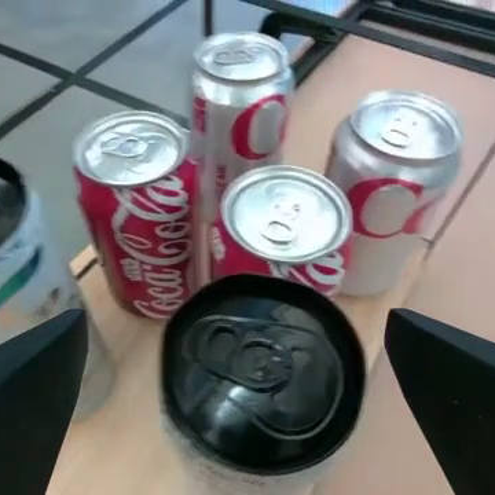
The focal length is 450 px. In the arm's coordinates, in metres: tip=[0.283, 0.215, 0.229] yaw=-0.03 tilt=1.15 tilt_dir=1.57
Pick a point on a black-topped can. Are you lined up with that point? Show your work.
Black-topped can: pixel (260, 360)
Going straight down, the gripper lands at: (237, 360)
Gap right in the image ~ 0.006 m
Gap up in the image ~ -0.001 m
Image right, in the arm's axes = (cos(yaw), sin(yaw)) = (cos(-0.03), sin(-0.03)) = (1.000, -0.030)
Image up, in the arm's axes = (-sin(yaw), cos(yaw)) = (0.030, 1.000)
Move = gap right * image right + gap up * image up = 0.006 * (1.000, -0.030) + (-0.001) * (0.030, 1.000) = (0.006, -0.001) m
Goal = tip + move = (0.283, 0.215) + (0.006, -0.001) = (0.289, 0.214) m
Distance to move = sqrt(0.006**2 + (-0.001)**2) = 0.006 m
Lined up (within 0.02 m)? 0.006 < 0.02, so yes
